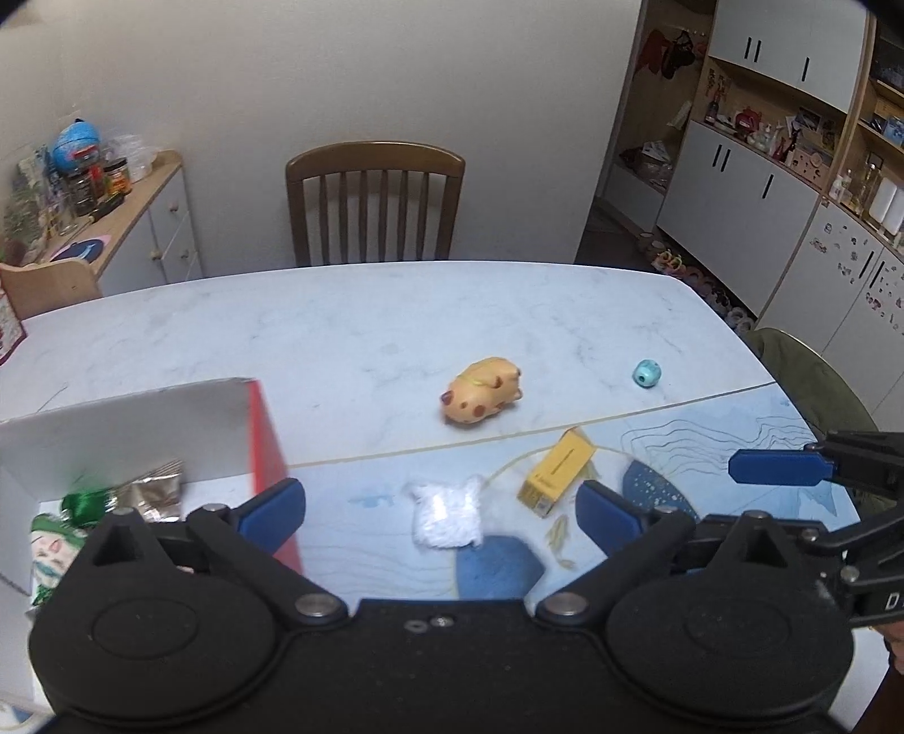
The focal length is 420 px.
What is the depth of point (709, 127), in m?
1.71
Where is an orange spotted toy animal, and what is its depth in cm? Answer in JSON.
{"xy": [485, 388], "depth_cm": 36.2}
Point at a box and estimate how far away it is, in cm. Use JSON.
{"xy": [560, 467], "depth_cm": 32.5}
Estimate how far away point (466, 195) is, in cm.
115.9
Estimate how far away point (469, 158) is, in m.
1.07
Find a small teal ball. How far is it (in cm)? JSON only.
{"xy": [648, 373], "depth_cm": 43.7}
